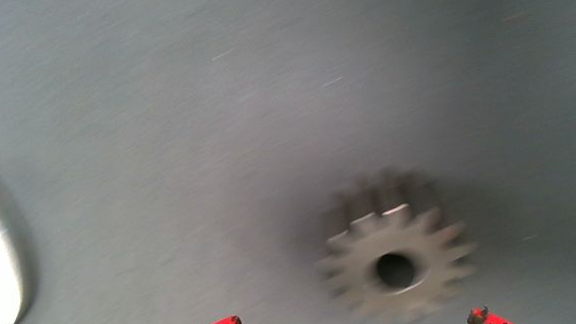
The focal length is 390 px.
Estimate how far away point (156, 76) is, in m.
0.108
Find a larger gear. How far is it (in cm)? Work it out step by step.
Location: (395, 262)
Opposite edges: (344, 193), (437, 305)
Span in pixels = √((437 − 344)² + (305 − 193)²) = 146 px
True span ≈ 4.6 cm
Distance = focal length × true span ÷ span in pixels = 390 × 4.6 ÷ 146 = 12.3 cm
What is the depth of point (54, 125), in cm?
11.5
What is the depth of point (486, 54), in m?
0.105
